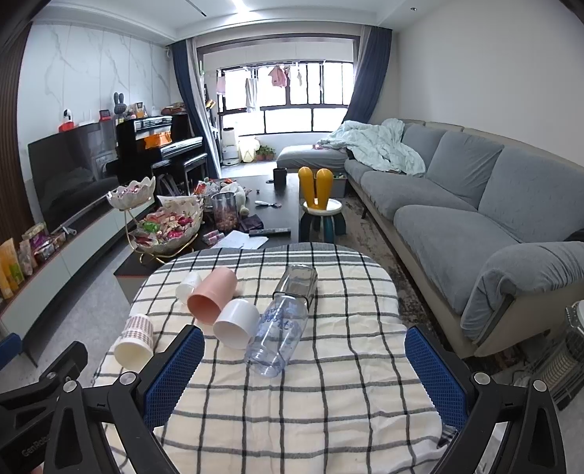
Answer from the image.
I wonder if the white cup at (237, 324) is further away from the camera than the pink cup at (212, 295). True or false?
false

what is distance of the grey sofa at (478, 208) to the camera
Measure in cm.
That's 114 cm.

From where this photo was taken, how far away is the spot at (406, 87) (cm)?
Roughly 250 cm from the viewpoint.

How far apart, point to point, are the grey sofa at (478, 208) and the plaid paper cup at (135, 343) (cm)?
Close to 165 cm.

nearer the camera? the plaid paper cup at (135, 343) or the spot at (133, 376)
The spot at (133, 376) is nearer.

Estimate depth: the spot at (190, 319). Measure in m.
Close to 0.42 m.

